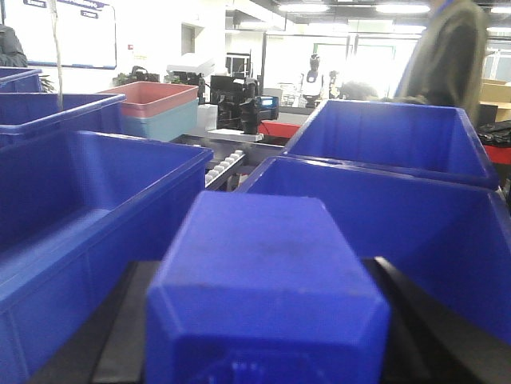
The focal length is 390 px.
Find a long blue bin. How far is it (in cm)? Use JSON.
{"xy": [426, 142], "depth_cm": 104.8}
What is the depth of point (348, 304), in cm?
7.0
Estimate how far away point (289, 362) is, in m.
0.06
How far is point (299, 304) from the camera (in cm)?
6.9
